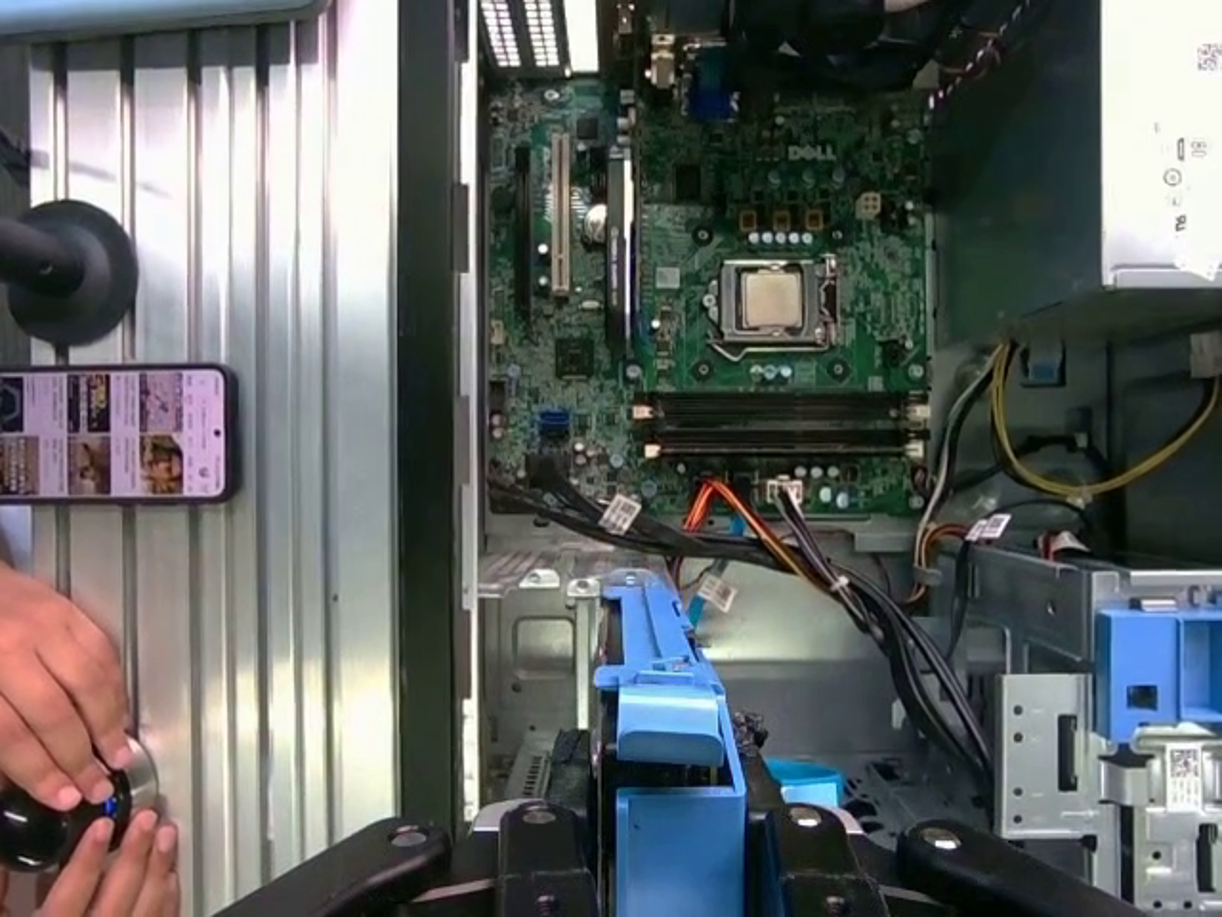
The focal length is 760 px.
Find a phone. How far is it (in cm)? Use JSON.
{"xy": [115, 432], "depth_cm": 42.6}
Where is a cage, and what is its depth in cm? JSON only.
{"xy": [1047, 746], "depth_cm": 27.3}
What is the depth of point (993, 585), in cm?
34.1
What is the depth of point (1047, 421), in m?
0.427
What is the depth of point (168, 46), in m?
0.438
